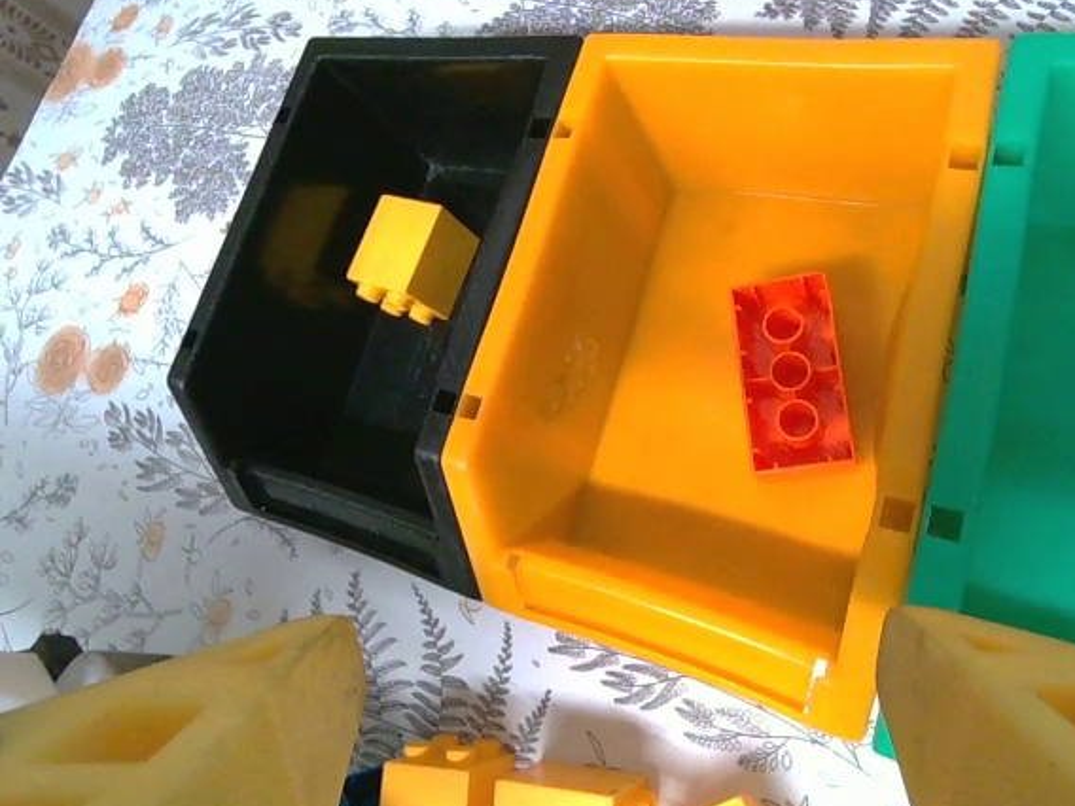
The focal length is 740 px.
Question: In a NumPy image array indexed as img[row, col] with row 0 at the top, is the row index of the smooth boxy yellow brick at x=549, y=789 larger than that of the yellow lego at x=413, y=256? Return JSON.
Answer: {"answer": "yes"}

Question: Would turning the camera left reduce the error in centring the black bin at x=317, y=398? Return JSON.
Answer: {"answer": "yes"}

